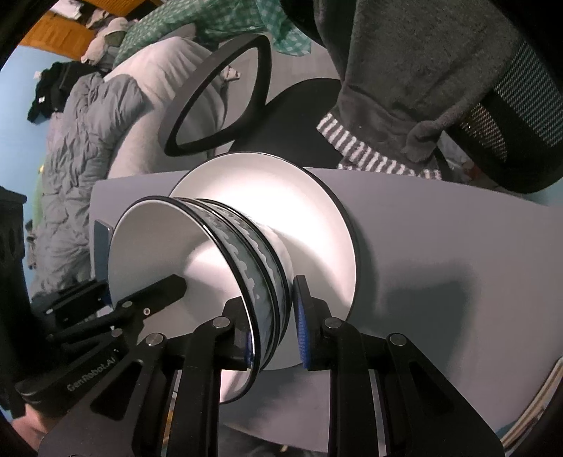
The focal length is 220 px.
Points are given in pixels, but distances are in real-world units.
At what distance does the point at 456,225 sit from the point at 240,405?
32.1cm

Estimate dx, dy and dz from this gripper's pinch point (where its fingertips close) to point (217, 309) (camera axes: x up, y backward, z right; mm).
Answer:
(-19, -11, -41)

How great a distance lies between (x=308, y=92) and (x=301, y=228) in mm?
363

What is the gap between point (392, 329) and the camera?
15.8cm

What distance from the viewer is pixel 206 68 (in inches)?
10.89

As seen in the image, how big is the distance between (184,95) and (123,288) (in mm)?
321

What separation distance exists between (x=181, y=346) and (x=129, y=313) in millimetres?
57

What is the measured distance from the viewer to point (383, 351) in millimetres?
63

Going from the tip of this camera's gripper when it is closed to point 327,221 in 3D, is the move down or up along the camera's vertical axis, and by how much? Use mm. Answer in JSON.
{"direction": "up", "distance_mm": 41}

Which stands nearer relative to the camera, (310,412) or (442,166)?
(310,412)

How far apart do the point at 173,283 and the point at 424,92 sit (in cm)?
35.8

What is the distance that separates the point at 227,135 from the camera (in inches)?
16.71

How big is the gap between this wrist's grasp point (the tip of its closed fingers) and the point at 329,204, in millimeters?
61

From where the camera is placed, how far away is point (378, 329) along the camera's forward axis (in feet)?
0.53

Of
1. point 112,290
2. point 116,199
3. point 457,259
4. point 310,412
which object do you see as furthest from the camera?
point 116,199

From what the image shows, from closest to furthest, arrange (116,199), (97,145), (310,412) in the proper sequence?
(310,412)
(116,199)
(97,145)

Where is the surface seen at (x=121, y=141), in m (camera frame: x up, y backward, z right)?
(0.317, -0.596, -0.554)

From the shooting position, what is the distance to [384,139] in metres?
0.32

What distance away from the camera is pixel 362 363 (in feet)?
0.18

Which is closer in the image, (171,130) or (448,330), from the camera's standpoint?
(448,330)

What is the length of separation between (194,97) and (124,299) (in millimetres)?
319

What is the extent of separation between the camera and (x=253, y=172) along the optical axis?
0.471 ft

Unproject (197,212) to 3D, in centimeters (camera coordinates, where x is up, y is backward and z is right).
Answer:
(0.7, -8.3, -3.1)

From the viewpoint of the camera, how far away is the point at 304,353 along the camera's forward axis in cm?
6.9

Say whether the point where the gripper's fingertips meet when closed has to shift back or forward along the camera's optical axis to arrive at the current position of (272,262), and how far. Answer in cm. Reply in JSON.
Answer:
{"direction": "back", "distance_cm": 2.8}

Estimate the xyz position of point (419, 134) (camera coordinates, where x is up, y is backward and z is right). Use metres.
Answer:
(0.151, -0.267, 0.231)

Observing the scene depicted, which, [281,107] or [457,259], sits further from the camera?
[281,107]
